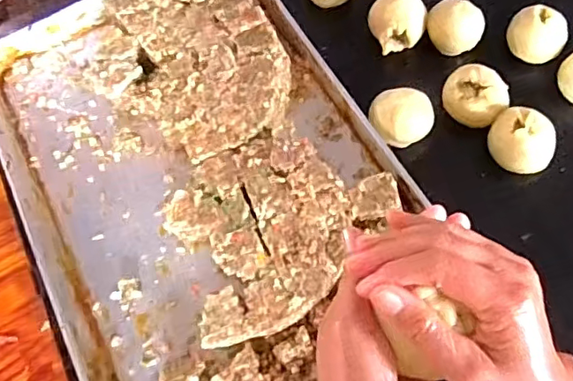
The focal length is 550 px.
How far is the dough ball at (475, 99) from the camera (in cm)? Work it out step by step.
Opposite edges: (441, 96), (509, 96)
Real size ~ 8.7 cm
Size in the image = 509 - 441 = 68 px
Depth = focal length * real size / size in the image = 550 * 8.7 / 68 = 70.4 cm
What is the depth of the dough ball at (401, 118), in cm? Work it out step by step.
Opposite edges: (368, 118), (434, 118)
Real size ~ 8.3 cm
Size in the image = 434 - 368 = 66 px
Depth = focal length * real size / size in the image = 550 * 8.3 / 66 = 69.2 cm
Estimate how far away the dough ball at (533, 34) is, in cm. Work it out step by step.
Opposite edges: (505, 34), (568, 34)
Real size ~ 8.6 cm
Size in the image = 568 - 505 = 63 px
Depth = focal length * real size / size in the image = 550 * 8.6 / 63 = 75.1 cm
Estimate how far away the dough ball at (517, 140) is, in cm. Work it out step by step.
Opposite edges: (486, 140), (557, 140)
Real size ~ 8.6 cm
Size in the image = 557 - 486 = 71 px
Depth = focal length * real size / size in the image = 550 * 8.6 / 71 = 66.6 cm
